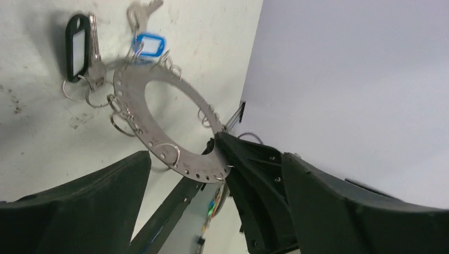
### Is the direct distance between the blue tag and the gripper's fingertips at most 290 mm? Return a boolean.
True

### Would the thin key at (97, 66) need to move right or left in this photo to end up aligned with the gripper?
Right.

